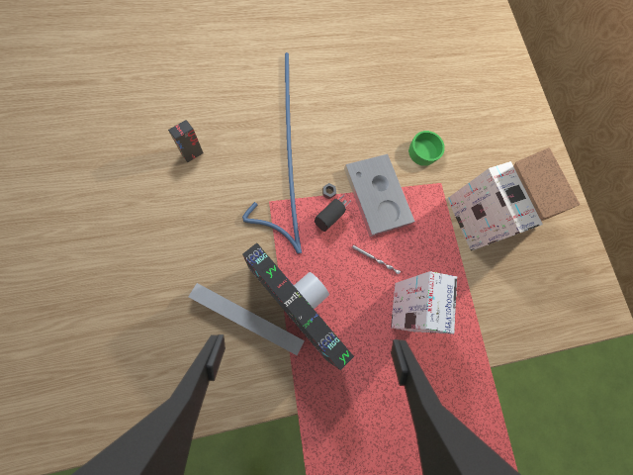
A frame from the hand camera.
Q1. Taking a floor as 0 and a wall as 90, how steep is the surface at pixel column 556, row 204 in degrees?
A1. 33 degrees

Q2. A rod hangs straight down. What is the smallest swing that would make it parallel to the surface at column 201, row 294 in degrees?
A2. 90 degrees

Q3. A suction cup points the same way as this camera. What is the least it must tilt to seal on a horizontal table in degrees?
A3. 16 degrees

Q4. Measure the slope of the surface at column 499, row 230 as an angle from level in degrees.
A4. 90 degrees

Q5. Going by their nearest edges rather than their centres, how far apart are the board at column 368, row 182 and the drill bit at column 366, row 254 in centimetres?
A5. 2.4 cm

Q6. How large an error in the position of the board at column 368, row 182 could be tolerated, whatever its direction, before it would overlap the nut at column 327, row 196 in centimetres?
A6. 2.6 cm

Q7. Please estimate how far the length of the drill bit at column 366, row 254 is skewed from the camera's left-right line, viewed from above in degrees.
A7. 29 degrees

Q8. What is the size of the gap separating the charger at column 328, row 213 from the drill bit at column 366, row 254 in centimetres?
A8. 4.2 cm

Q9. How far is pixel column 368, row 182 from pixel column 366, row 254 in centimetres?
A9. 10.9 cm

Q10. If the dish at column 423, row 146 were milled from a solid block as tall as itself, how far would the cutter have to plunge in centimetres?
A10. 1.7 cm

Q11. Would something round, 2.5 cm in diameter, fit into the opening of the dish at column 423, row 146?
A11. yes

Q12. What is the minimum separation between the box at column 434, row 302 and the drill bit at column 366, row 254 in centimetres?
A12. 1.3 cm

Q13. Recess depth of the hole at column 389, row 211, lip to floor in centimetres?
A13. 0.4 cm

